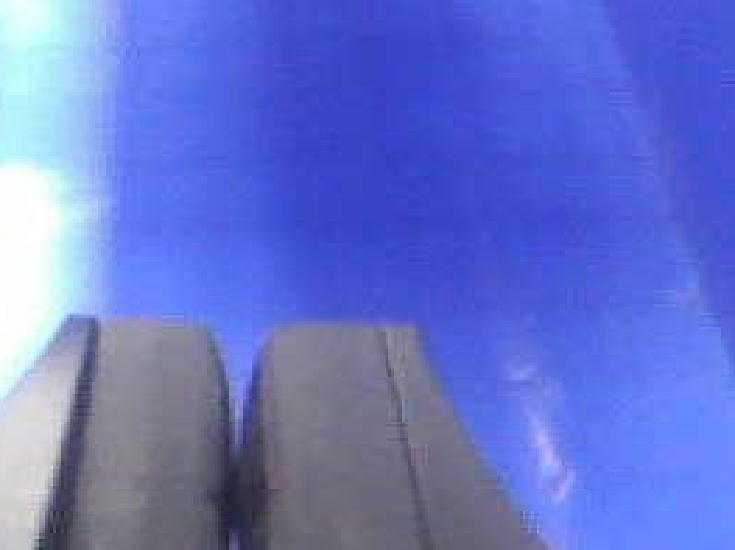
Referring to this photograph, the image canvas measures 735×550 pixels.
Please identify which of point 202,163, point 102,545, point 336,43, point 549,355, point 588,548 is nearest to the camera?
point 102,545

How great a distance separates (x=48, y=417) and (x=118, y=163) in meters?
0.356

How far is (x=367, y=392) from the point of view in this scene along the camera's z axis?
0.370ft

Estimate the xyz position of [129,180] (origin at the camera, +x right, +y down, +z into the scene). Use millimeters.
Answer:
(-77, -30, 446)

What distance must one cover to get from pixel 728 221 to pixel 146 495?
34.6 centimetres

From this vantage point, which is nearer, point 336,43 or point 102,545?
point 102,545

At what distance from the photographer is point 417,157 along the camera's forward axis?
46.4 centimetres

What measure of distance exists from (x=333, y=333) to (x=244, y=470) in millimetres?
17

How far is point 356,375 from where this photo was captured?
11.5 cm

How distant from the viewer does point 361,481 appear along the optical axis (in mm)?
100

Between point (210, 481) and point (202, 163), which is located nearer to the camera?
point (210, 481)

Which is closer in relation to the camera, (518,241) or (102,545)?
(102,545)

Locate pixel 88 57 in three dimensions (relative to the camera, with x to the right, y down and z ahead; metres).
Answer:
(-0.099, -0.077, 0.479)

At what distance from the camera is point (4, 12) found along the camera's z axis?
1.604ft

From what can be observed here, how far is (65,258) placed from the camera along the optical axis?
0.424 metres

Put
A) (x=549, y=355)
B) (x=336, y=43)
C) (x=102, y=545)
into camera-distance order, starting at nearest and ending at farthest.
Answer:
(x=102, y=545), (x=549, y=355), (x=336, y=43)

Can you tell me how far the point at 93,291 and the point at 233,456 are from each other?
316 mm

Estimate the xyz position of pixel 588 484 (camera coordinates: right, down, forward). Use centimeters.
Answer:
(5.8, 5.5, 39.6)

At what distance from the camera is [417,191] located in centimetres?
45.5

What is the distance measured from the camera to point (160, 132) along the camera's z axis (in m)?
0.460

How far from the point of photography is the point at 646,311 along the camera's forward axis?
1.419 ft
